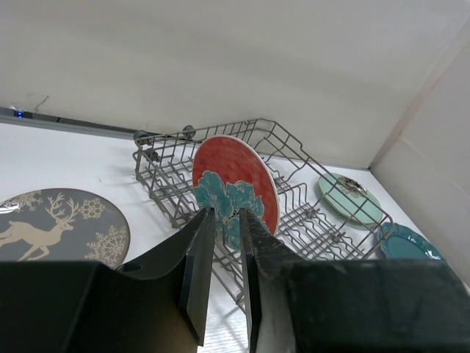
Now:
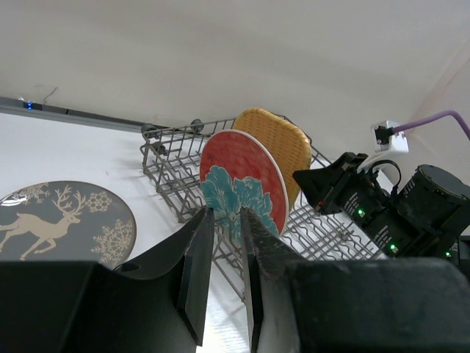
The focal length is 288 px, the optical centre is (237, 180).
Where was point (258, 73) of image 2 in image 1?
[249, 80]
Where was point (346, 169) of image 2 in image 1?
moved
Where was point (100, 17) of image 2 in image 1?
[91, 26]
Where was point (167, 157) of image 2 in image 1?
[159, 163]
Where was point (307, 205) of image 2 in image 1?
[299, 208]
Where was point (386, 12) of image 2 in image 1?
[371, 20]
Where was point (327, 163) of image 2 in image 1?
[318, 167]
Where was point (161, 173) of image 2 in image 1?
[154, 179]
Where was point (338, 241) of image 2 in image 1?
[330, 243]
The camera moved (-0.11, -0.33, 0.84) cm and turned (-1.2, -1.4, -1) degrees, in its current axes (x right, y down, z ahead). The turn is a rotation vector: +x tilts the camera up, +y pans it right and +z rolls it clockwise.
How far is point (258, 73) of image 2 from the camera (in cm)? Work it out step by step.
Same point in image 1: (249, 80)
Lens distortion: small
With the camera's turn undone = (249, 80) rotated by (1.2, 1.4, 1) degrees = (258, 73)
Disparity in x = 258 - 258 = 0 px, too small to triangulate
Estimated depth ≈ 70.8 cm
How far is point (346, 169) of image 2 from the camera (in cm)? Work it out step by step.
Same point in image 1: it moved, so can't triangulate
Estimated depth ≈ 39.1 cm
